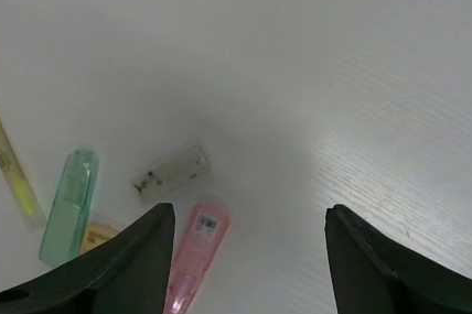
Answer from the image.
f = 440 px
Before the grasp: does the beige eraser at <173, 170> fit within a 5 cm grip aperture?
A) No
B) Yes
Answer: B
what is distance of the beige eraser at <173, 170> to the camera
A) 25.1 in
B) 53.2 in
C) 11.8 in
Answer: C
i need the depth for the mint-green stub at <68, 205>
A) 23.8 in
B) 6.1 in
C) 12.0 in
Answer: C
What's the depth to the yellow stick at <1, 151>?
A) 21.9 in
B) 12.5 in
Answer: B
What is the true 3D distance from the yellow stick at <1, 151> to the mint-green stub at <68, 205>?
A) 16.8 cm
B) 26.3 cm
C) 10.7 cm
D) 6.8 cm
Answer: D
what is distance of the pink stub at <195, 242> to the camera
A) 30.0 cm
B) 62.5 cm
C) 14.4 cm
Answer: A
